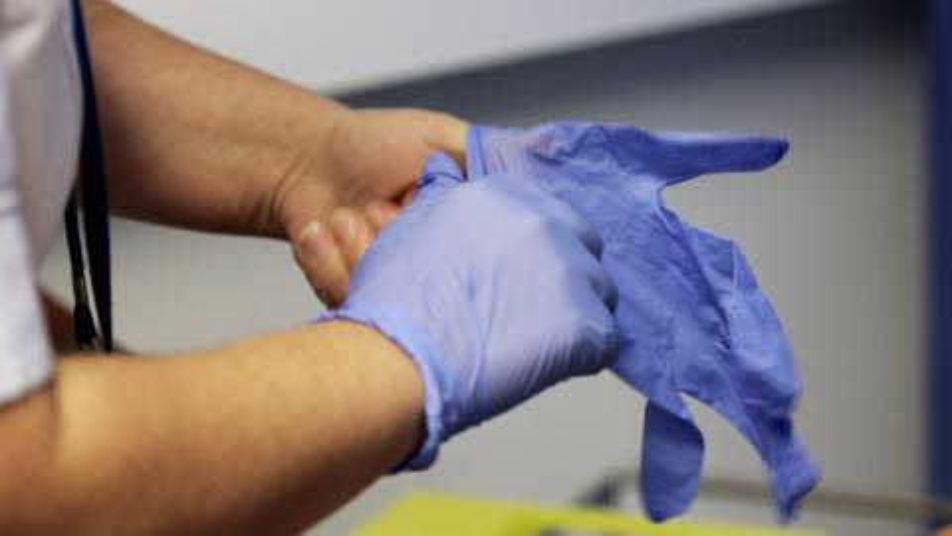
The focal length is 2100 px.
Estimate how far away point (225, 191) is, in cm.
99.6
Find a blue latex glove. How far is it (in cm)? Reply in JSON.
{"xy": [673, 294], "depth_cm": 89.4}
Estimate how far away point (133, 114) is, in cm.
96.3
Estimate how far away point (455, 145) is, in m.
0.986
